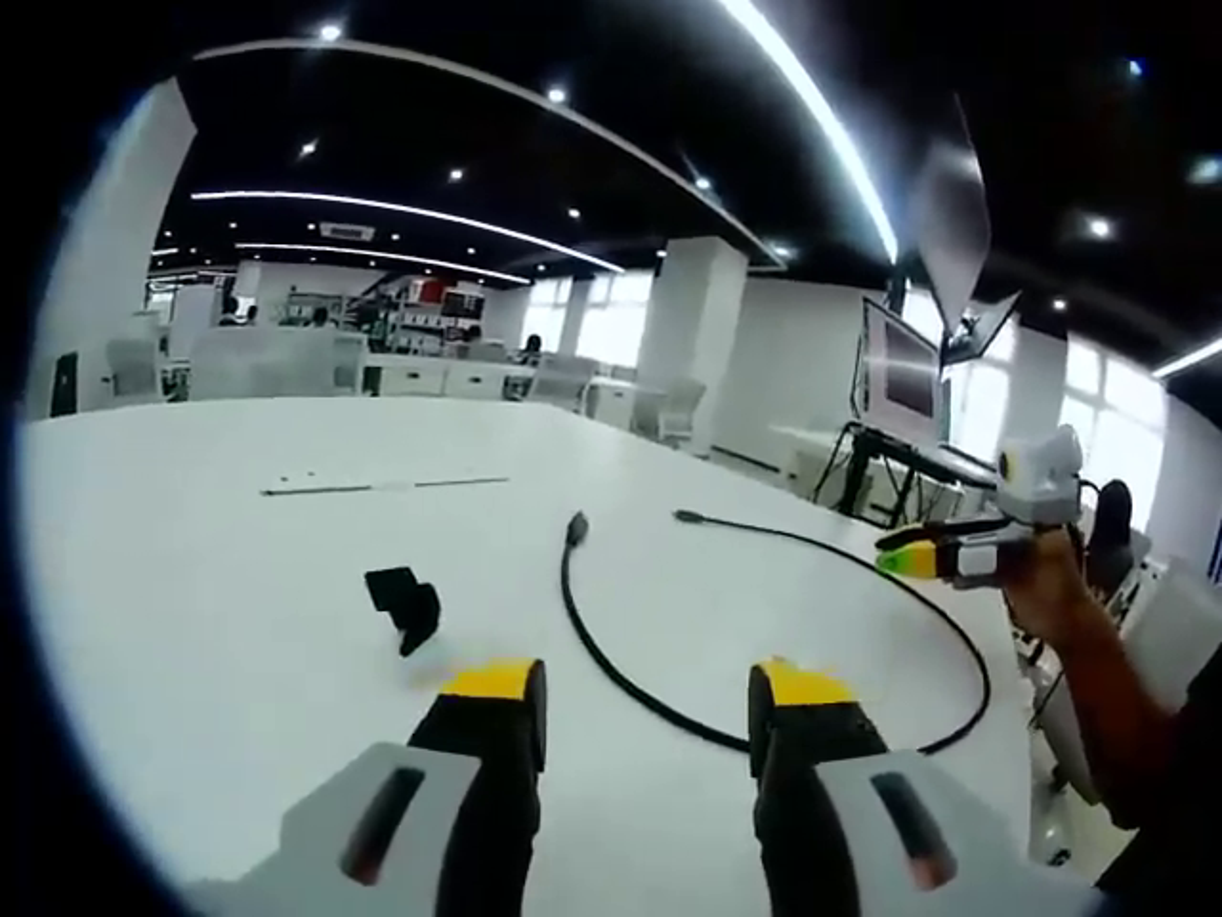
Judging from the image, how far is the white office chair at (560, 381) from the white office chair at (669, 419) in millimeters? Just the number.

1285

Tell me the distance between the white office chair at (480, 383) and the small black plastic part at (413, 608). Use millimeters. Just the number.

2411

